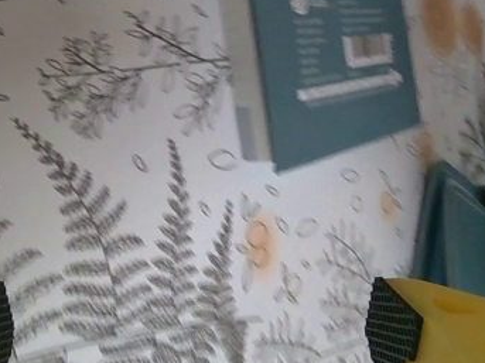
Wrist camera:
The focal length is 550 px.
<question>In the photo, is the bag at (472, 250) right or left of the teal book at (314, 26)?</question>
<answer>Right.</answer>
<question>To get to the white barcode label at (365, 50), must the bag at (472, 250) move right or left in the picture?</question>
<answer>Left.</answer>
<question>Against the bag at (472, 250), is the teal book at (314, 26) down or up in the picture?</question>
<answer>Up.</answer>
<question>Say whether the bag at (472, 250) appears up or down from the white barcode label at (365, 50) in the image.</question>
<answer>Down.</answer>
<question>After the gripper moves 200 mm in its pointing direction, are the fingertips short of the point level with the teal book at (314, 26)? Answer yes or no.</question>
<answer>No.</answer>
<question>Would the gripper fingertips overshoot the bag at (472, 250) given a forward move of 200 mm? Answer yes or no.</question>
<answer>Yes.</answer>
